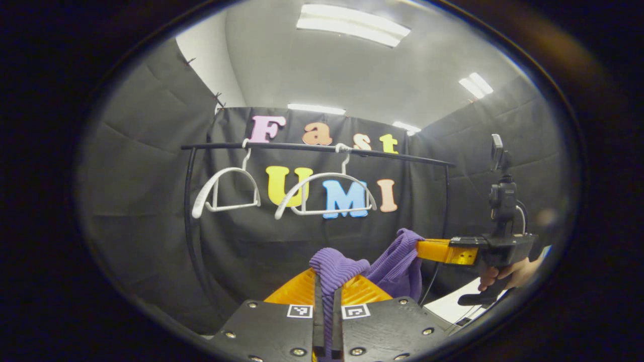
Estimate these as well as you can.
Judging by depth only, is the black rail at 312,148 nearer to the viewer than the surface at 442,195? Yes
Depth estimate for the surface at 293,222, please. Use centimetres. The camera is 94.2cm from the surface at 293,222.
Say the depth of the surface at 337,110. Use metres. I'd say 2.852m.
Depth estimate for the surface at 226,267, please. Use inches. Roughly 30.4in.
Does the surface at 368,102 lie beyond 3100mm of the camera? No
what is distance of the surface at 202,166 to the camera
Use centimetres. Its depth is about 95.5cm.
